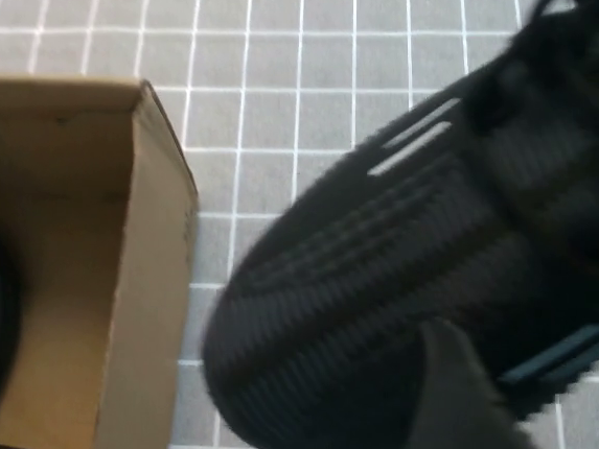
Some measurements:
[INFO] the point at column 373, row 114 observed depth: 43.7 cm
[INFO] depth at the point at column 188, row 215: 38.9 cm
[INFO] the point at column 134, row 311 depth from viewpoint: 29.1 cm
